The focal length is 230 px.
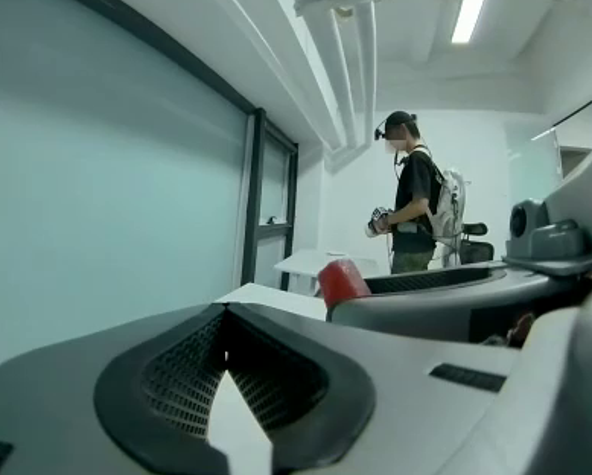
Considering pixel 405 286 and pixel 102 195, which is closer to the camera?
pixel 405 286

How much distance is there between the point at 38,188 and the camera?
1.203ft

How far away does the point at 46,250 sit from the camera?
16.52 inches

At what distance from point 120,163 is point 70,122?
0.23 meters

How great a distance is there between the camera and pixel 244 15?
2.192 ft

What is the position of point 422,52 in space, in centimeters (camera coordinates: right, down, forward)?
(192.3, -237.3, 253.4)

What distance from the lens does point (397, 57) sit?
275.8 cm

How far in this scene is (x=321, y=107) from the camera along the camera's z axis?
1863 mm

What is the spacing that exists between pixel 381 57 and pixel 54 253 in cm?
405.0

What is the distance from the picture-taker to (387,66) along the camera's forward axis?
9.375ft

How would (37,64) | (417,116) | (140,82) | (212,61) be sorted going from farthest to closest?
(417,116) > (212,61) > (140,82) > (37,64)

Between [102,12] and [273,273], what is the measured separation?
221.0cm

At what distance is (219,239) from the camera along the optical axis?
4.321ft

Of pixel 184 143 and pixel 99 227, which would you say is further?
pixel 184 143

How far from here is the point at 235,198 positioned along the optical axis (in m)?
1.42

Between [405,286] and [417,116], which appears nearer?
[405,286]

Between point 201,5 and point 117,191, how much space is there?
29.35 inches

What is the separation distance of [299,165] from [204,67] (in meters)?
1.53

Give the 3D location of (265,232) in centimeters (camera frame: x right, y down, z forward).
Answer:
(-23.9, -4.0, 185.1)

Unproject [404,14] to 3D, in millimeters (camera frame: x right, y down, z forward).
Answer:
(1448, -2395, 1916)

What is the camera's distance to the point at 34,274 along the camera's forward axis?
15.36 inches

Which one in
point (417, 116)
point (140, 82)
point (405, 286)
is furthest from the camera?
point (417, 116)

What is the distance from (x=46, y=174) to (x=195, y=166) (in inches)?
27.27
